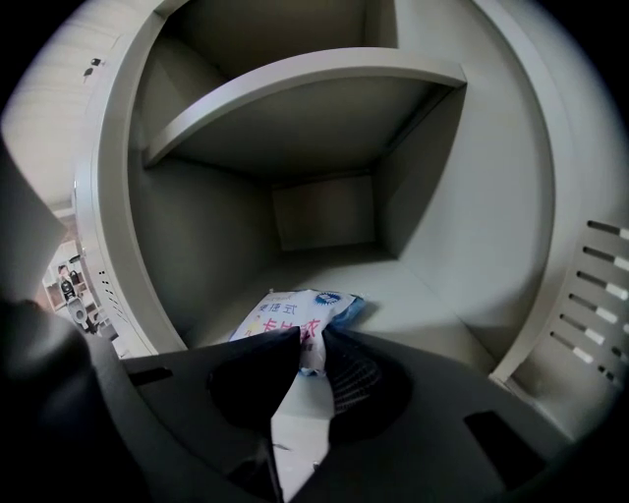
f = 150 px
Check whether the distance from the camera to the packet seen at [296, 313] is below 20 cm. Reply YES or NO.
YES.
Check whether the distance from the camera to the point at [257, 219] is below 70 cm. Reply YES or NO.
YES.
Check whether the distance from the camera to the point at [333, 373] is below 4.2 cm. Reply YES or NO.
NO.
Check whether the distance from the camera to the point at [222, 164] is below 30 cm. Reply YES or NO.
YES.
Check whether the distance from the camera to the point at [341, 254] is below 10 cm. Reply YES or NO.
NO.
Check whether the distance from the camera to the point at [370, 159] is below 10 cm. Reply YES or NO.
NO.
